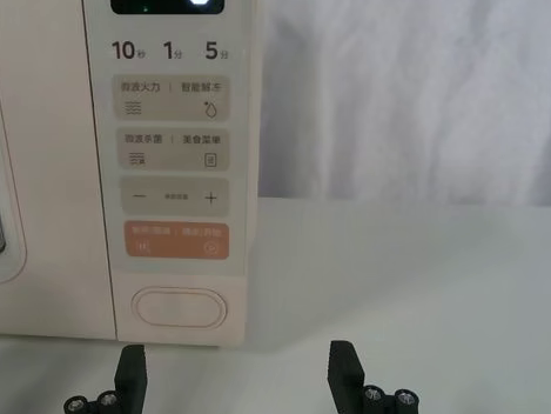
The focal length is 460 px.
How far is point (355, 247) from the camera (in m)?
0.432
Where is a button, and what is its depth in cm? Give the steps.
Pixel: (179, 308)
Edge pixels: (132, 307), (226, 307)
Apparent size = 226 - 132 = 94 px
True size: about 5.7 cm
Depth = focal length * true size / apparent size = 460 * 5.7 / 94 = 27.9 cm
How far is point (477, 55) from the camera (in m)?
0.536
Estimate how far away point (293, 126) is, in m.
0.591
